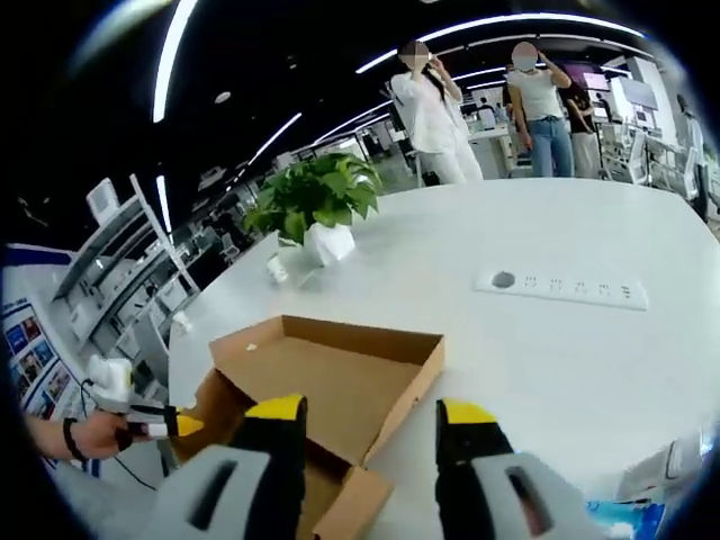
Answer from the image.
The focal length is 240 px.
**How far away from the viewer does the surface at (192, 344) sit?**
65 cm.

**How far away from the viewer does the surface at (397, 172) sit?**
508 cm.

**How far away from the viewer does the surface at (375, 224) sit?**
78 cm.

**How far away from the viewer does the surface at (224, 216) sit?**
458 cm.

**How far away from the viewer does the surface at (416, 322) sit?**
34 cm.

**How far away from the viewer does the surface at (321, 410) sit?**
21 cm.

